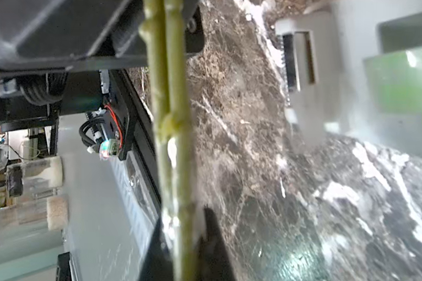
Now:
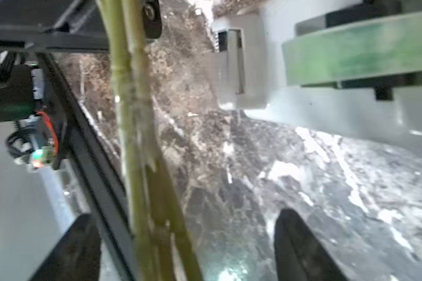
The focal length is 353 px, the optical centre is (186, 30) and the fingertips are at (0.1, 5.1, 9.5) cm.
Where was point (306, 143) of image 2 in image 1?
[365, 167]
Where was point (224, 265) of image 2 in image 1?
[279, 277]
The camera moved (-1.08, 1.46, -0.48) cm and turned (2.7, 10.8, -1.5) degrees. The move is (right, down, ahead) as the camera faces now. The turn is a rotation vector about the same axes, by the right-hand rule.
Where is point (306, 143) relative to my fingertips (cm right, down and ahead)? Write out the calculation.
Same point in image 1: (365, 167)
Lens distortion: small
Without the rotation = (365, 167) rotated by (-2.7, -10.8, 1.5) degrees = (287, 179)
Shift in y = 179 - 143 = 36 px
Pixels from centre = 179 - 30 = 149 px
Depth = (focal length * move down - pixels from centre * move ahead) / shift = (353 * 1.46 - 149 * (-0.48)) / 36 = (515.38 - (-71.52)) / 36 = 586.9 / 36 = 16.3 cm
Right of the camera: about 5.6 cm
Down from the camera: about 4.9 cm
Offset = (right, down, depth) - fingertips = (5.6, 4.9, 16.3) - (0.1, 5.1, 9.5) = (5.5, -0.2, 6.8) cm
If I closed now, would that point be between the fingertips? no
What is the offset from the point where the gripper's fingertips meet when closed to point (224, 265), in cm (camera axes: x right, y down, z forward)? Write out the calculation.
Same point in image 1: (279, 277)
Lens distortion: small
Without the rotation = (279, 277) rotated by (-2.7, -10.8, 1.5) degrees = (206, 296)
Shift in y = 296 - 265 = 31 px
Pixels from centre = 296 - 30 = 266 px
Depth = (focal length * move down - pixels from centre * move ahead) / shift = (353 * 1.46 - 266 * (-0.48)) / 31 = (515.38 - (-127.68)) / 31 = 643.06 / 31 = 20.7 cm
Right of the camera: about 2.2 cm
Down from the camera: about 12.9 cm
Offset = (right, down, depth) - fingertips = (2.2, 12.9, 20.7) - (0.1, 5.1, 9.5) = (2.1, 7.8, 11.2) cm
If I closed now, would that point be between the fingertips? no
